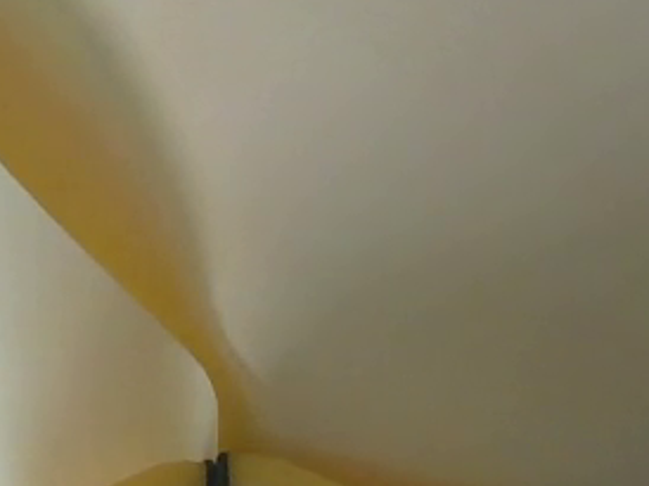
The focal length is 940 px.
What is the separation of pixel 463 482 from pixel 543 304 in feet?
0.061

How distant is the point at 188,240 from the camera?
0.094 meters

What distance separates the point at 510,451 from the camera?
0.088 m

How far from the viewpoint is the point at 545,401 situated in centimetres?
8.6

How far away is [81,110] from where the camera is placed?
9.5 centimetres

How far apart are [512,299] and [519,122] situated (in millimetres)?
16

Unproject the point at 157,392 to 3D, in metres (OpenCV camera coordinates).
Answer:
(-0.018, 0.016, 0.098)

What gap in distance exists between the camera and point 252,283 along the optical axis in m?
0.093

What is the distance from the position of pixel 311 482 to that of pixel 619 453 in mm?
27

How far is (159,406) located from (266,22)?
41 mm

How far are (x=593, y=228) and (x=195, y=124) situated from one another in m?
0.038

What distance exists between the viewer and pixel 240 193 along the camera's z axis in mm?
91

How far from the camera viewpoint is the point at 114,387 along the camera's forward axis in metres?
0.099

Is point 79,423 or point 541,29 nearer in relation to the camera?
point 541,29

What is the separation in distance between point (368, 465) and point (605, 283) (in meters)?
0.028

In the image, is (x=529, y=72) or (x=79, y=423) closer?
(x=529, y=72)

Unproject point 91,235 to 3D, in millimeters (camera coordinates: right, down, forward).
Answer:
(-25, -1, 98)

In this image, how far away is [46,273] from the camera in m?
0.099

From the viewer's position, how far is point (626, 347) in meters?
0.083

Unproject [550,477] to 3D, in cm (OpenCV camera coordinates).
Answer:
(2.0, 2.0, 8.8)
